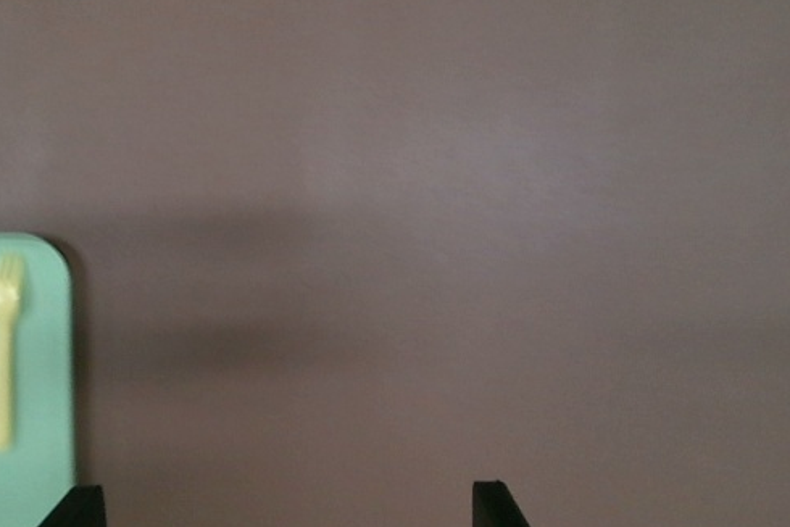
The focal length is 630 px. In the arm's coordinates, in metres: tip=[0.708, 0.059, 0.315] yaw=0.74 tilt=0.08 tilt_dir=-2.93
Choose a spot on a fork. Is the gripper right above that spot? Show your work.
Fork: pixel (2, 290)
Going straight down, the gripper lands at: (340, 311)
Gap right in the picture ≈ -0.261 m
Gap up in the picture ≈ 0.018 m
Picture right, in the arm's axes = (cos(yaw), sin(yaw)) = (cos(0.74), sin(0.74)) = (0.738, 0.674)
Picture up, in the arm's axes = (-sin(yaw), cos(yaw)) = (-0.674, 0.738)
Move = gap right × picture right + gap up × picture up = -0.261 × (0.738, 0.674) + 0.018 × (-0.674, 0.738) = (-0.205, -0.163) m
Target = tip + move = (0.708, 0.059) + (-0.205, -0.163) = (0.503, -0.104) m
Distance to move = √((-0.205)² + (-0.163)²) = 0.262 m
Lined up (within 0.02 m)? 0.262 ≥ 0.02, so no
